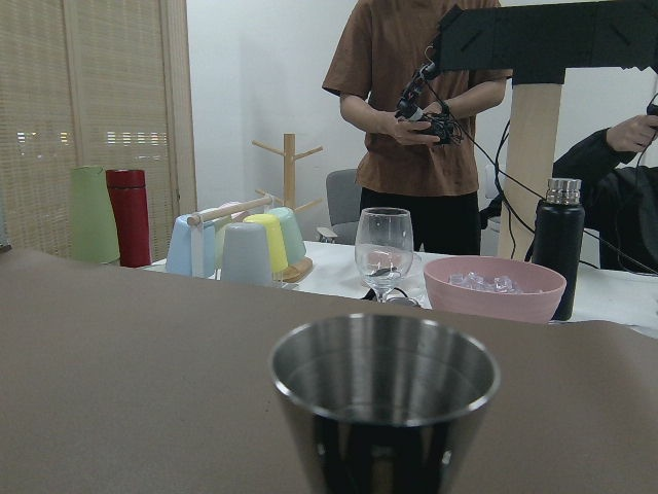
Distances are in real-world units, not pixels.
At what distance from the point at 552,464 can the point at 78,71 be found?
63.88 inches

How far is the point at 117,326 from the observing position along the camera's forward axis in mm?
468

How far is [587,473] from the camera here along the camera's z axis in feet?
0.90

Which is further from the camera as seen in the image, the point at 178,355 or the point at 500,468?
the point at 178,355

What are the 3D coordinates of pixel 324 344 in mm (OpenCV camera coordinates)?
(-2, 42, 212)

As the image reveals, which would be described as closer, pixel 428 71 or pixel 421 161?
pixel 428 71

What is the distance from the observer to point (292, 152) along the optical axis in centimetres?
103.4

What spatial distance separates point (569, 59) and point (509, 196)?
0.952ft

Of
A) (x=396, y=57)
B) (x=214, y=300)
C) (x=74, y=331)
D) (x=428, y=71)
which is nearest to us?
(x=74, y=331)

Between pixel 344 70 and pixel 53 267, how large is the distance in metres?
1.01

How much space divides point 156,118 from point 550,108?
1376 millimetres

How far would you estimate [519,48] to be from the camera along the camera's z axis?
975 mm

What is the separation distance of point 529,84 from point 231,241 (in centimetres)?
71.3

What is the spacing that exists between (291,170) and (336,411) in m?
0.88

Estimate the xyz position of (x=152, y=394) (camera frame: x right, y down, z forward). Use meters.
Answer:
(-0.130, 0.106, 0.351)

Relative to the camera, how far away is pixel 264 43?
245.9cm

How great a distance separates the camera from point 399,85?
54.13 inches

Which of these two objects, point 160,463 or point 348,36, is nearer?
point 160,463

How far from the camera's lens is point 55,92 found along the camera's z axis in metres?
1.38

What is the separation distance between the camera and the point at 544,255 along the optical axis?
2.523 feet

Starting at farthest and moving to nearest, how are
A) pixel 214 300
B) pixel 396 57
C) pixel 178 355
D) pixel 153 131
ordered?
pixel 153 131, pixel 396 57, pixel 214 300, pixel 178 355

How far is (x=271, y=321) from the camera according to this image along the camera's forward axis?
1.601 feet

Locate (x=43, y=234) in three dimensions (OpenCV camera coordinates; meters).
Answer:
(-0.840, -0.046, 1.402)
